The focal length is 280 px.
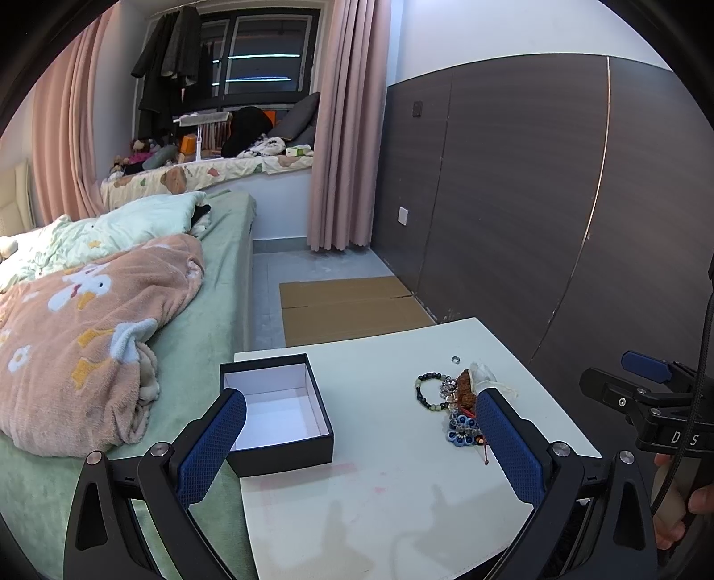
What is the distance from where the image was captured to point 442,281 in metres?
1.17

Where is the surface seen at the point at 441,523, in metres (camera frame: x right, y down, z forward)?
(0.082, 0.211, 0.203)

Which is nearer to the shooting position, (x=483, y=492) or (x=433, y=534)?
(x=433, y=534)

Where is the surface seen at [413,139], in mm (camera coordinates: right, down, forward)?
(284, -892, 1220)

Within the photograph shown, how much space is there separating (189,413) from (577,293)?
0.86m

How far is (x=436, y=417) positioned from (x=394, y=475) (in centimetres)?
10.0

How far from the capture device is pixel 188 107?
158.8 centimetres

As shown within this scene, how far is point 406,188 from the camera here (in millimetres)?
1373

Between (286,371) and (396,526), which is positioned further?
(286,371)

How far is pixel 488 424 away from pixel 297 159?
1.75 metres

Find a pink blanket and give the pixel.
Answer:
[80, 321]

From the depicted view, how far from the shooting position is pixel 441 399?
345 mm

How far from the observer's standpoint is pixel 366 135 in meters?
1.41

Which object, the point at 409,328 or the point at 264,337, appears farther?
the point at 409,328

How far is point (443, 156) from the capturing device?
3.367ft

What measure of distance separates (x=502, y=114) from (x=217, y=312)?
3.395 feet

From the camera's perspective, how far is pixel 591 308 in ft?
1.71

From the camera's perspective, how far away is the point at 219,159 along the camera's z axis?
53.59 inches
